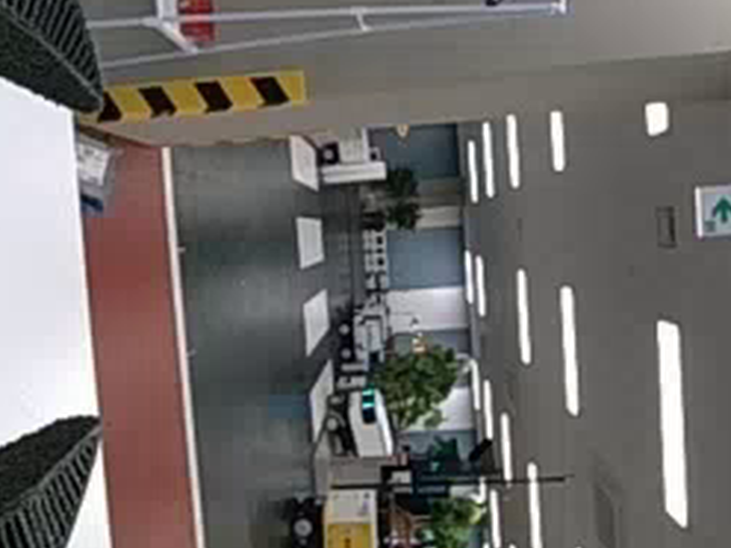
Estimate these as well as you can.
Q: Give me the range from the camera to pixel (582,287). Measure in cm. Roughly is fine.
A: 596 centimetres
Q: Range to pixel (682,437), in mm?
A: 3928 millimetres
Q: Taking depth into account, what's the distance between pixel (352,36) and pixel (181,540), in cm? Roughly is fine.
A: 247 centimetres
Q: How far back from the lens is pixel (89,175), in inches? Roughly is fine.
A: 78 inches
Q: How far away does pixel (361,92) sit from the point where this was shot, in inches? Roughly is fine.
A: 82 inches
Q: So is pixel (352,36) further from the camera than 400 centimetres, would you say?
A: nope
